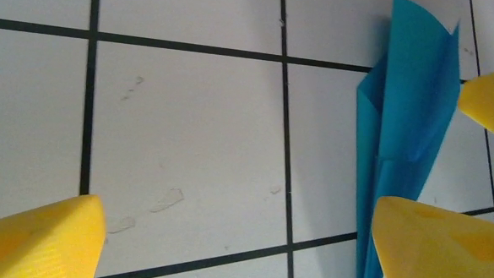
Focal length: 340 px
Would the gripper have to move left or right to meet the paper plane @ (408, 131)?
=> Right, as far as I can tell.
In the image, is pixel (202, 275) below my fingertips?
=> Yes.
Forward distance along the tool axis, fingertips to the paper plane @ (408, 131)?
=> 112 mm.
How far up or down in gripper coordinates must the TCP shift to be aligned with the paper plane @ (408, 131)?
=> Shift 47 mm down.
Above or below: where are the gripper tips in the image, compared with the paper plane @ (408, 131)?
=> In the image, the gripper tips are below the paper plane @ (408, 131).
